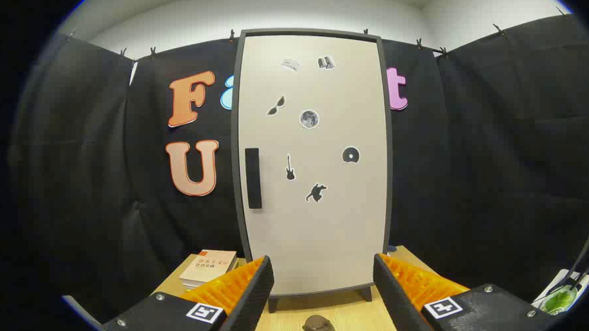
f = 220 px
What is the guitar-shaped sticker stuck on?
The off-white cabinet door
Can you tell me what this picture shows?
A gripper's two orange-padded fingers reach toward a tall off-white cabinet door decorated with stickers, with black cloth and colourful letters behind it.
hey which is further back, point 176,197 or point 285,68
point 176,197
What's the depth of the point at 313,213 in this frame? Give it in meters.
0.43
